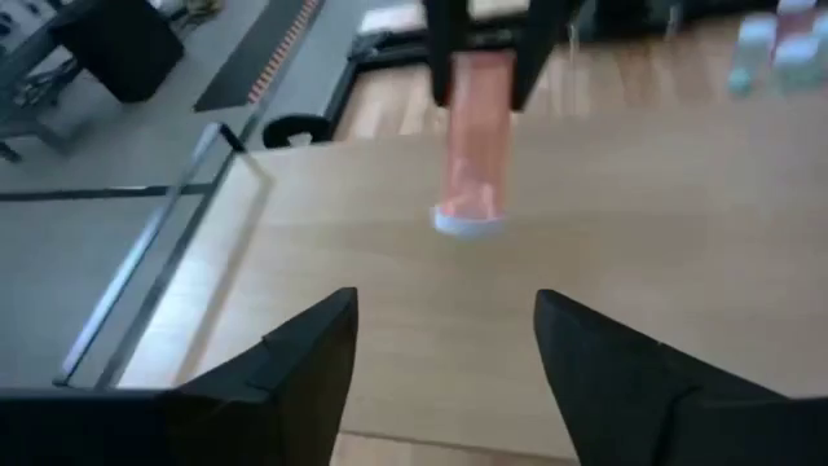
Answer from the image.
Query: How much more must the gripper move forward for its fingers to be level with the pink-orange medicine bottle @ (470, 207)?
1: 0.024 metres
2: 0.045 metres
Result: 2
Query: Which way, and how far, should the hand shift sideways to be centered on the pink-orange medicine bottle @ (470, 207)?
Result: Right by 0.008 metres
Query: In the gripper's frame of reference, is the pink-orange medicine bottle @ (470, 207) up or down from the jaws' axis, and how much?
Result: Up by 0.014 metres
